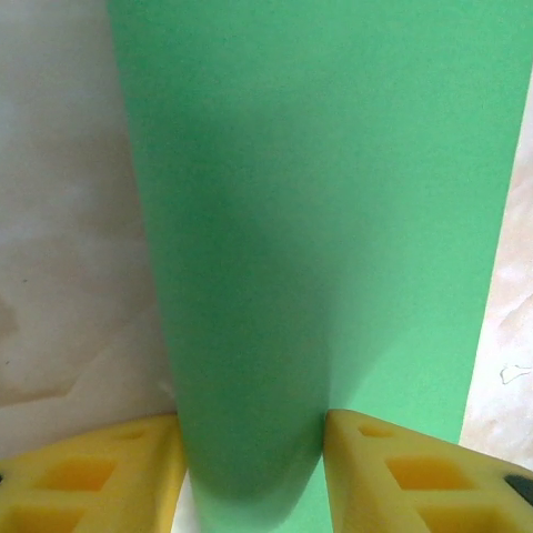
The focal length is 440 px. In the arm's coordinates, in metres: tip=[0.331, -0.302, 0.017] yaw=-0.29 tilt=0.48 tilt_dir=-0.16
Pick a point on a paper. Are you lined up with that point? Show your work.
Paper: pixel (344, 200)
Going straight down, the gripper lands at: (250, 429)
Offset right in the picture ≈ 0.019 m
Offset up in the picture ≈ 0.047 m
Picture right, in the arm's axes = (cos(yaw), sin(yaw)) = (cos(-0.29), sin(-0.29)) = (0.958, -0.286)
Picture up, in the arm's axes = (-sin(yaw), cos(yaw)) = (0.286, 0.958)
Move = offset right * picture right + offset up * picture up = 0.019 * (0.958, -0.286) + 0.047 * (0.286, 0.958) = (0.032, 0.040) m
Target = tip + move = (0.331, -0.302) + (0.032, 0.040) = (0.363, -0.262) m
Length of the move = sqrt(0.032^2 + 0.040^2) = 0.051 m
Lined up (within 0.02 m)? 0.051 >= 0.02, so no
